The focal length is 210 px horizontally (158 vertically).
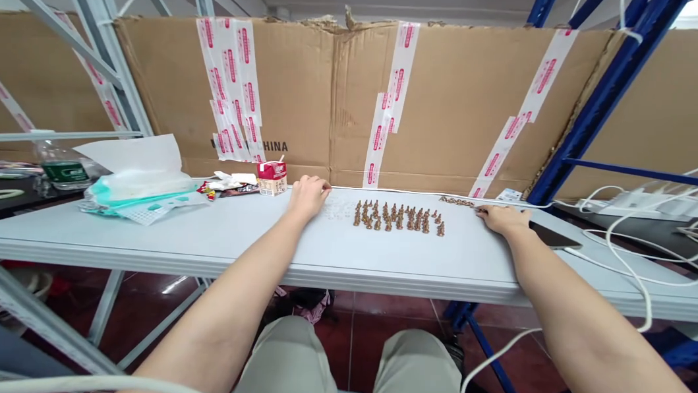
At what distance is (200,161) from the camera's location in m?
0.614

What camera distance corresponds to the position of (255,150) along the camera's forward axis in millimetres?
585

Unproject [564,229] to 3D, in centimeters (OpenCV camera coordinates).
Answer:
(44.9, 9.1, 43.3)

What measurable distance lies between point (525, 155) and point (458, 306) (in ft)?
2.818

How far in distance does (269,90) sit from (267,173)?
27.3 centimetres

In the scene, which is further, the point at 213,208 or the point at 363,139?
the point at 363,139

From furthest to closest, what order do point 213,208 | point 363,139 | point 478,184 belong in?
point 478,184, point 363,139, point 213,208

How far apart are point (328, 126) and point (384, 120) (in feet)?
0.484

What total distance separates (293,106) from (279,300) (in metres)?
1.094

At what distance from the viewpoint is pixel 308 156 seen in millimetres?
590

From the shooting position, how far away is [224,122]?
544 mm

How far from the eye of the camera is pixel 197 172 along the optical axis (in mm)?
641

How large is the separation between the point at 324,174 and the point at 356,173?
9.6 centimetres

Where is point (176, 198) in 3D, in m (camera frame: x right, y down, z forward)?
(-0.340, 0.005, 0.402)

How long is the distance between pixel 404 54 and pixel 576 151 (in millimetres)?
528

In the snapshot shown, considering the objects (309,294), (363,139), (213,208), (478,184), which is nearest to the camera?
(213,208)

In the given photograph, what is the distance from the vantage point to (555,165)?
0.541m

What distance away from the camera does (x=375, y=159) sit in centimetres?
57.8

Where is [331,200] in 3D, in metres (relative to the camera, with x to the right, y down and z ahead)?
(-0.044, 0.012, 0.506)

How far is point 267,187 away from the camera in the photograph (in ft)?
1.656

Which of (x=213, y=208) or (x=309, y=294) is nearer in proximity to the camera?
(x=213, y=208)

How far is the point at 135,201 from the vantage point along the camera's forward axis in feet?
1.181
